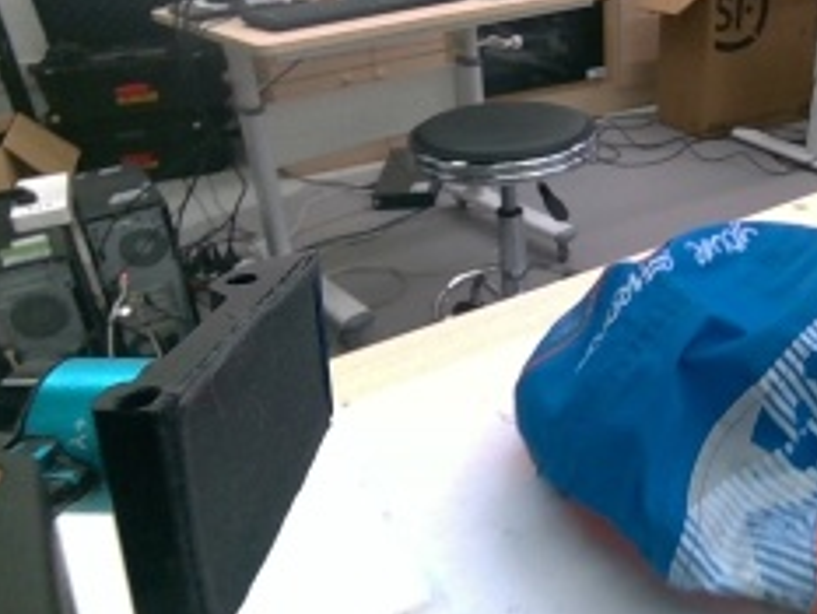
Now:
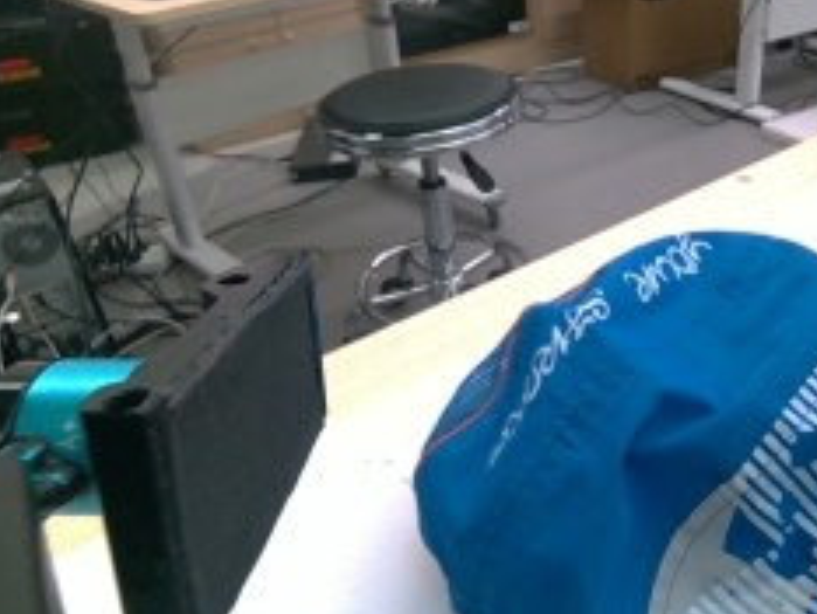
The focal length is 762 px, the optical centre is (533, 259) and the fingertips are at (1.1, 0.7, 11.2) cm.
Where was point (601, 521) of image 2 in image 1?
[660, 404]
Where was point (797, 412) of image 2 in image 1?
[811, 336]
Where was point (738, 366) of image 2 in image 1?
[768, 310]
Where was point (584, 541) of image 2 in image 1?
[646, 417]
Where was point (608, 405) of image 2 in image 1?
[668, 324]
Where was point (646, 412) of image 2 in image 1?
[697, 331]
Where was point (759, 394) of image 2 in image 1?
[782, 324]
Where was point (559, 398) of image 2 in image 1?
[632, 320]
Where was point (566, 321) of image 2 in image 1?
[640, 269]
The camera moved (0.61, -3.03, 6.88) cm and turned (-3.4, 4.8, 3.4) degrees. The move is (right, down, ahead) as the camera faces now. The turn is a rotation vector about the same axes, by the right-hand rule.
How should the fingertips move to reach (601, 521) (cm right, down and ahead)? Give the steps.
Same point in image 1: (660, 404)
Lens distortion: small
Corrected for the turn = (660, 404) rotated by (3.4, -4.8, -3.4) degrees = (601, 351)
Parallax in y = 351 - 521 = -170 px
Pixels from centre = 351 - 259 = 92 px
Depth = (focal length * move down - pixels from centre * move ahead) / parallax = (762 * (-3.03) - 92 * 6.88) / (-170) = (-2308.86 - 632.96) / (-170) = -2941.82 / (-170) = 17.3 cm
Right of the camera = (x - centre x) * depth / focal length = (601 - 533) * 17.3 / 762 = 1.5 cm
Down from the camera = (y - centre y) * depth / focal length = (521 - 259) * 17.3 / 762 = 5.9 cm
From the fingertips = (right, down, depth) - fingertips = (1.5, 5.9, 17.3) - (1.1, 0.7, 11.2) = (0.4, 5.2, 6.1) cm
If I closed now, would that point be between the fingertips? no
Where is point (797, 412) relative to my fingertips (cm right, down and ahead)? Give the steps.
Same point in image 1: (811, 336)
Lens distortion: small
Corrected for the turn = (811, 336) rotated by (3.4, -4.8, -3.4) degrees = (742, 275)
Parallax in y = 275 - 412 = -137 px
Pixels from centre = 275 - 259 = 16 px
Depth = (focal length * move down - pixels from centre * move ahead) / parallax = (762 * (-3.03) - 16 * 6.88) / (-137) = (-2308.86 - 110.08) / (-137) = -2418.94 / (-137) = 17.7 cm
Right of the camera = (x - centre x) * depth / focal length = (797 - 533) * 17.7 / 762 = 6.1 cm
Down from the camera = (y - centre y) * depth / focal length = (412 - 259) * 17.7 / 762 = 3.6 cm
From the fingertips = (right, down, depth) - fingertips = (6.1, 3.6, 17.7) - (1.1, 0.7, 11.2) = (5.0, 2.9, 6.5) cm
If I closed now, would that point be between the fingertips? no
